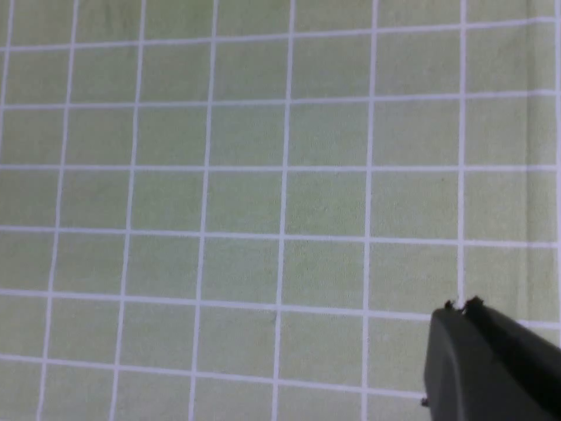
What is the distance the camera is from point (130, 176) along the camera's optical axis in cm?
32.7

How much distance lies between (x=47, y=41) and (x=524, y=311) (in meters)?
0.333

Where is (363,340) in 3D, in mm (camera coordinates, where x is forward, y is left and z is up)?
(287, -45, -70)

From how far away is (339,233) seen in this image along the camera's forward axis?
29.8cm

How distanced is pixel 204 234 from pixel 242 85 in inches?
3.66

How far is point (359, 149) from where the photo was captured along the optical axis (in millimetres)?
303

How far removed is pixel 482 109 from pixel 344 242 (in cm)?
10.3

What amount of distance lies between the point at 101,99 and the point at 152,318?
14.3cm

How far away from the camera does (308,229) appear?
302 mm

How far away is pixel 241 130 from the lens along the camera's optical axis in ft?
1.041

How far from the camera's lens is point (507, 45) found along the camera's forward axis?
296 millimetres

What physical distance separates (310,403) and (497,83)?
20.0 centimetres

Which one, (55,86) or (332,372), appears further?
(55,86)

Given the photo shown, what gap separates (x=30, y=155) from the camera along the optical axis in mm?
342

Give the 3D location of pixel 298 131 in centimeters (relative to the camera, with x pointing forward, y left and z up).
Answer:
(31.1, -1.0, 4.6)

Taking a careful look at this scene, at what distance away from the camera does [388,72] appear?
30.6 centimetres

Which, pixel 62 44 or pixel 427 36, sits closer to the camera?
pixel 427 36

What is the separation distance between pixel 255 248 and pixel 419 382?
11.3cm

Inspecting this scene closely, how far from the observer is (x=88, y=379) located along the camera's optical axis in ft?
1.030

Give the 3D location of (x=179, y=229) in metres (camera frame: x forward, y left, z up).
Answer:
(0.316, 0.061, -0.011)

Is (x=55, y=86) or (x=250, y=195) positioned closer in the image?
(x=250, y=195)
